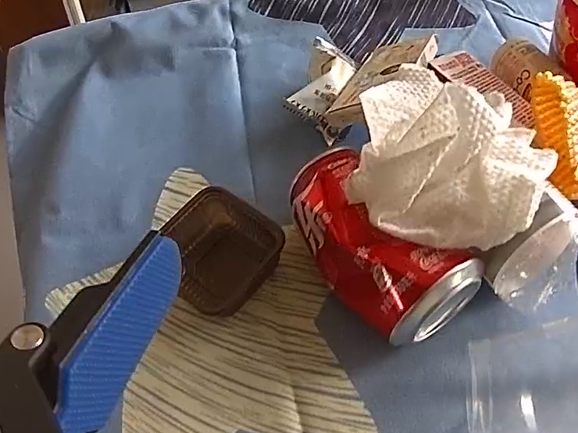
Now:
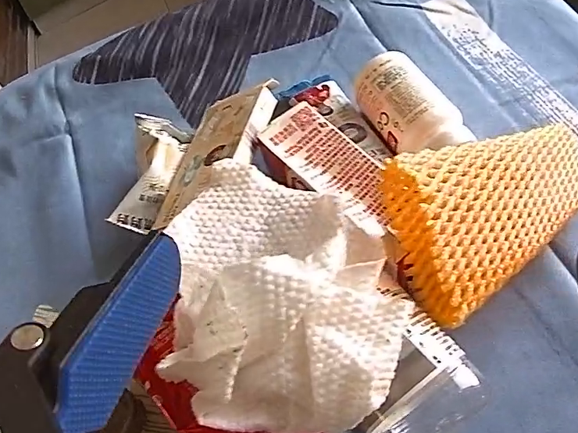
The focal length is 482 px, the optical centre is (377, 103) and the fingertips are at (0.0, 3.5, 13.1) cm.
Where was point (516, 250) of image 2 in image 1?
out of view
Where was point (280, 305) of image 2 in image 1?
[474, 127]
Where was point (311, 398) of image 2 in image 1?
[483, 204]
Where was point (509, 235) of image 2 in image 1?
out of view
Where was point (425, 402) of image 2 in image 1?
[548, 246]
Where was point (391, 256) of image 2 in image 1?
[538, 135]
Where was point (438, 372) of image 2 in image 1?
[563, 219]
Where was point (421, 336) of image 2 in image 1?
[552, 193]
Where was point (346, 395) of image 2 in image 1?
[512, 202]
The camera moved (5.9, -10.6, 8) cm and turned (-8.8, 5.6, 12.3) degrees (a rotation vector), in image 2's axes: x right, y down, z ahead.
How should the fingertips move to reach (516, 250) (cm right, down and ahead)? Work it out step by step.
Same point in image 1: out of view, so can't triangulate
Depth ≈ 22.1 cm
Right of the camera ≈ 6.8 cm
Down from the camera ≈ 7.2 cm
From the fingertips = (right, down, depth) - fingertips = (6.8, 7.2, 22.1) - (0.0, 3.5, 13.1) = (6.8, 3.7, 9.0) cm
Is that point where the fingertips would close? no
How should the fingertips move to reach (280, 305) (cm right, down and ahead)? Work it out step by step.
Same point in image 1: (474, 127)
Lens distortion: significant, but it mostly cancels in the depth
With the camera's turn undone = (474, 127) rotated by (8.8, -5.6, -12.3) degrees = (421, 37)
Shift in y = 37 - 305 = -268 px
Pixels from centre = 37 - 103 = -66 px
Depth = (focal length * move down - pixels from centre * move ahead) / shift = (482 * (-10.6) - (-66) * 8) / (-268) = (-5109.2 - (-528)) / (-268) = -4581.2 / (-268) = 17.1 cm
Right of the camera ≈ -3.7 cm
Down from the camera ≈ 7.8 cm
From the fingertips = (right, down, depth) - fingertips = (-3.7, 7.8, 17.1) - (0.0, 3.5, 13.1) = (-3.7, 4.3, 4.0) cm
Is that point where the fingertips would close? no
